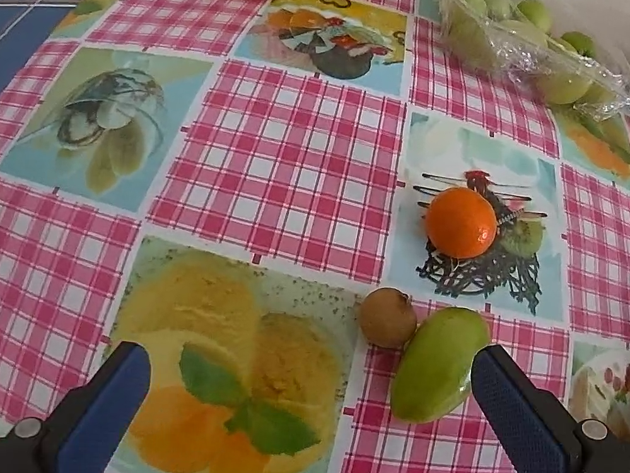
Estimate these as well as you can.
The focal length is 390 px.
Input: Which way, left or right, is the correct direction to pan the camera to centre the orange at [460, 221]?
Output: Right
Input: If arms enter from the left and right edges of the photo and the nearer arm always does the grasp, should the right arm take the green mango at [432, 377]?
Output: Yes
